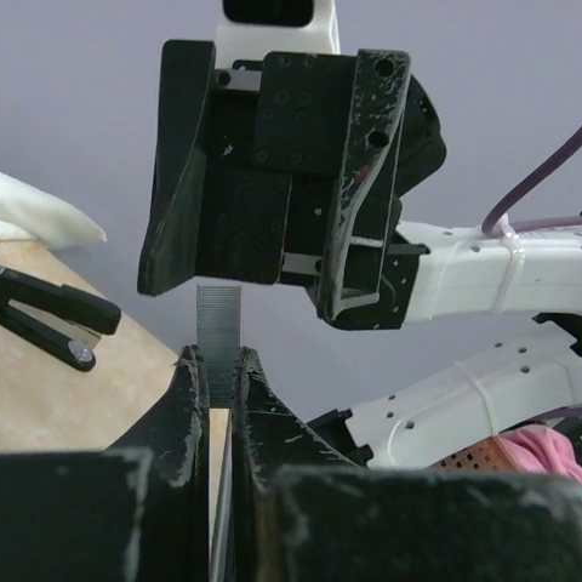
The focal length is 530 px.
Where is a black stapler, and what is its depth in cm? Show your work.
Location: (58, 315)
Opposite edges: (18, 335), (49, 283)
Apparent size = sqrt((49 - 18)^2 + (335 - 283)^2) = 61 px
Physical size: about 5.9 cm
Depth = focal length * physical size / apparent size = 530 * 5.9 / 61 = 51.3 cm
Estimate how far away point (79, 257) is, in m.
0.748
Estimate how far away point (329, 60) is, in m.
0.219
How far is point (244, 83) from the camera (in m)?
0.232
